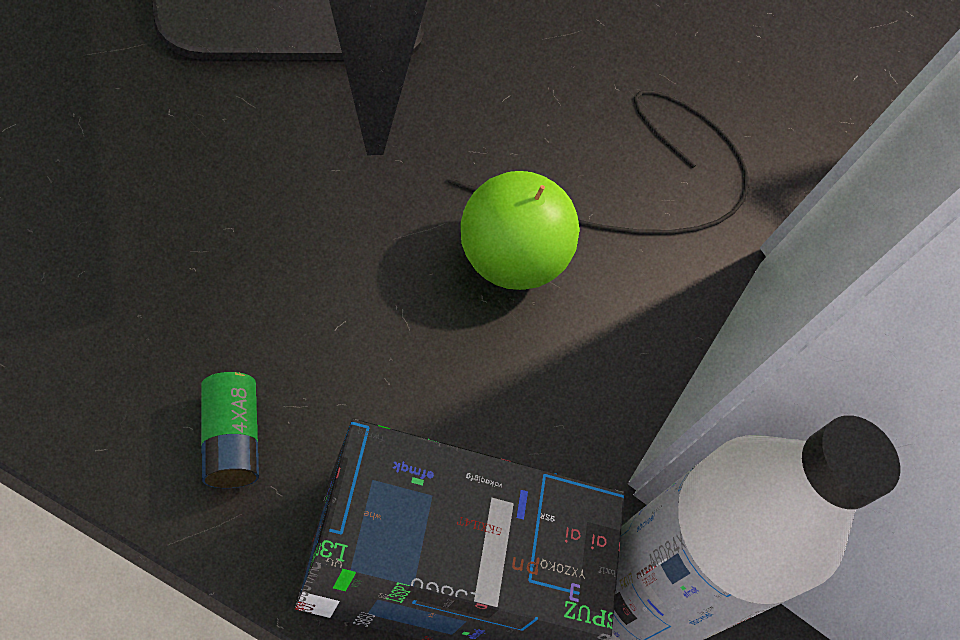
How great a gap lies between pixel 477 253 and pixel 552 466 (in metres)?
0.12

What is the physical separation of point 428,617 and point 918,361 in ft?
0.74

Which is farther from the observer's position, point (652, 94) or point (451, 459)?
point (652, 94)

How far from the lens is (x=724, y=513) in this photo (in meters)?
0.36

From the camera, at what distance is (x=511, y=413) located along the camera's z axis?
20.63 inches

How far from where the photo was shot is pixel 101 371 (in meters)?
0.47

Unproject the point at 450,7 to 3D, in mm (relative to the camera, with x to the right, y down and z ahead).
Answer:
(-20, -217, 669)

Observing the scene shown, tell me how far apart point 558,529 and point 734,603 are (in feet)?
0.26

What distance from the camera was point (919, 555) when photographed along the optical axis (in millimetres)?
423

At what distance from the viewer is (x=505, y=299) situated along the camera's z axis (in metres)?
0.56

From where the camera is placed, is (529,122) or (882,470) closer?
(882,470)

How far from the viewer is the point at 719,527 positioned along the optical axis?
36.5cm

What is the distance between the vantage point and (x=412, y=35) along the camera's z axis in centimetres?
39.7

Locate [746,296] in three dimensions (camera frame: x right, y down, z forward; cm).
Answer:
(16.1, -1.4, 58.4)

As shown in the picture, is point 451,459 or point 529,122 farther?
point 529,122

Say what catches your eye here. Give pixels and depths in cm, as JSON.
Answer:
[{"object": "box", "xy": [460, 544], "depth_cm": 40.0}, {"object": "battery", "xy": [229, 430], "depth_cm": 45.0}]

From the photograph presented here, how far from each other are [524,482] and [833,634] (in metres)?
0.21

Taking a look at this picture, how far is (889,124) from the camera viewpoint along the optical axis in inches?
20.44
